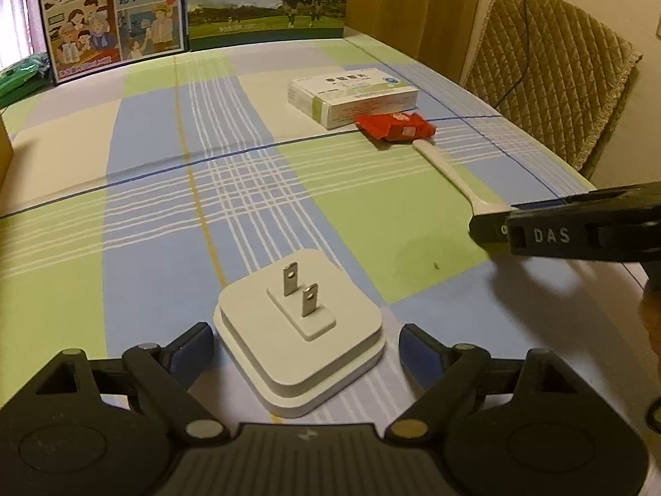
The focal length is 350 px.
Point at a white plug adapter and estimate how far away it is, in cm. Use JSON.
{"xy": [300, 351], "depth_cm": 12.9}
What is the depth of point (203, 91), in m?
0.363
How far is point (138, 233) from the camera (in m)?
0.210
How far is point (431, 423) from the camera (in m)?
0.061
